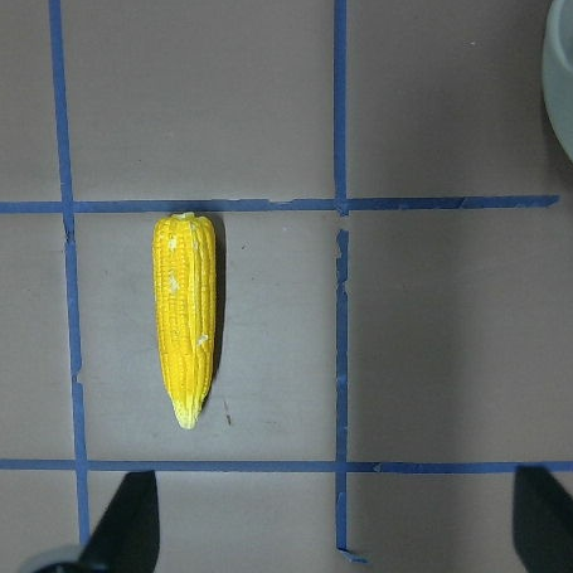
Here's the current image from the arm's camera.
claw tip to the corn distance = 326 millimetres
